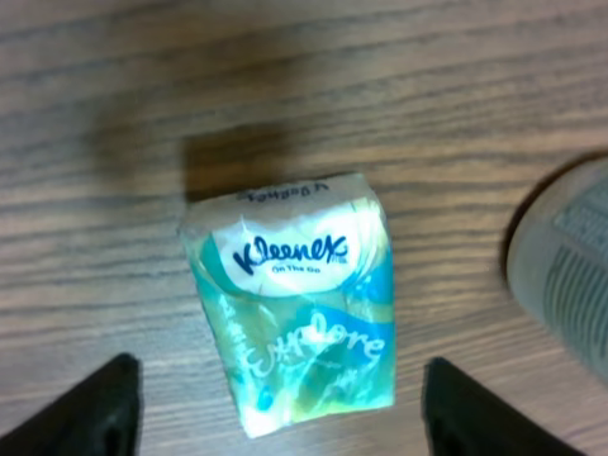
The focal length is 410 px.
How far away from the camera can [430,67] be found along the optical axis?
0.115m

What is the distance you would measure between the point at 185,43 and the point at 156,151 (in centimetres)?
2.9

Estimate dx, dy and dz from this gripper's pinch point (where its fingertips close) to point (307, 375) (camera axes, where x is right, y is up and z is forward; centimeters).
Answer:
(0.4, -0.9, 2.7)

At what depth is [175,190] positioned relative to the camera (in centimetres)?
11.6

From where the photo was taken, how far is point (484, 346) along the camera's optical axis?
0.559 feet

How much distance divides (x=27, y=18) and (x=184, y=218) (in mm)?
58

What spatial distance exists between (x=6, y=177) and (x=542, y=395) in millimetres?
228

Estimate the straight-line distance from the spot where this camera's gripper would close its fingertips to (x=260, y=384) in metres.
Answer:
0.029

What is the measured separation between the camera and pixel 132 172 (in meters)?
0.112

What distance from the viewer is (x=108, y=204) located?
0.114 meters

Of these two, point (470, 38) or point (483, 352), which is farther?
point (483, 352)

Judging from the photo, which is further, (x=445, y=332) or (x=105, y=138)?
(x=445, y=332)

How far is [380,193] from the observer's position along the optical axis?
0.129 m

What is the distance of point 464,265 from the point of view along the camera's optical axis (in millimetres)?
149

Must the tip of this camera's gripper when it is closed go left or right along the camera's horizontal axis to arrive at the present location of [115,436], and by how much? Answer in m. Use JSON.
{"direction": "left", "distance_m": 0.035}

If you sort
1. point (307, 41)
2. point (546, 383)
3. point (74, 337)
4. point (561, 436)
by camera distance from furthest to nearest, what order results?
point (561, 436) > point (546, 383) > point (74, 337) > point (307, 41)

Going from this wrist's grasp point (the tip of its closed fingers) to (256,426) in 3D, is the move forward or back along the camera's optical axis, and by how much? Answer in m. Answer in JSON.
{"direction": "forward", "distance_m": 0.032}

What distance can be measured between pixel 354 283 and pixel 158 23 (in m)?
0.081

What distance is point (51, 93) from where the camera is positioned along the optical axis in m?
0.099

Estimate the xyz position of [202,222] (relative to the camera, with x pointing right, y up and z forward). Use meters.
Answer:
(-0.026, 0.001, 0.103)

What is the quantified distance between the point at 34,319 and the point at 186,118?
8.1 cm

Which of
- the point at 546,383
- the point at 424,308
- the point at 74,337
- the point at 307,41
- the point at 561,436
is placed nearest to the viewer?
the point at 307,41

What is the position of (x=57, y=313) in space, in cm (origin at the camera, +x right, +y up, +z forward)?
(-7.8, -2.7, 12.6)

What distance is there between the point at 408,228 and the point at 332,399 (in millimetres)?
60

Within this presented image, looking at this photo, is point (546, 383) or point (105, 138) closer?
point (105, 138)

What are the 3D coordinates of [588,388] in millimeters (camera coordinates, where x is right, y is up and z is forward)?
(135, -76, 197)

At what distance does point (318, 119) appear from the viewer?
11.5 cm
